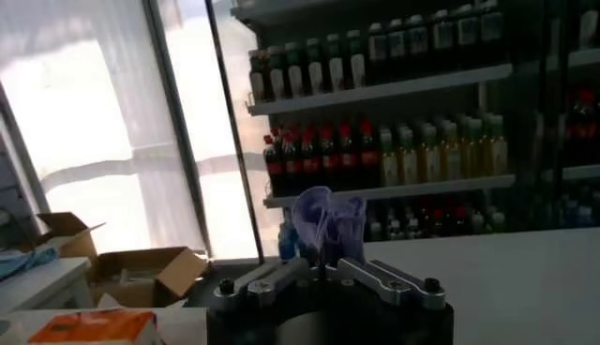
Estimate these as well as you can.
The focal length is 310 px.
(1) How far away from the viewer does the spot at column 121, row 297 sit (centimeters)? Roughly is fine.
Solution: ~175 centimetres
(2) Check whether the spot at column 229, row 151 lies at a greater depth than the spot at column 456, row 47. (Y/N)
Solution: Y
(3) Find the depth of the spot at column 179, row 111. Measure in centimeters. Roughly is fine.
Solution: ~183 centimetres
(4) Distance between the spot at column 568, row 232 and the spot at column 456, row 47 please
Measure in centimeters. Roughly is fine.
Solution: ~71 centimetres
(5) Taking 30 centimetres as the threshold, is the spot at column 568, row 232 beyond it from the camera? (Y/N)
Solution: Y
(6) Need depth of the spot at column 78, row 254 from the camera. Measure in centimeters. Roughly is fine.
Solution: ~204 centimetres
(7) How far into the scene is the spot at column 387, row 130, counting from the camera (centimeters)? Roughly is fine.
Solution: ~113 centimetres
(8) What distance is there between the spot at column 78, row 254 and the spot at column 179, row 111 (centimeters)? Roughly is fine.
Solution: ~120 centimetres
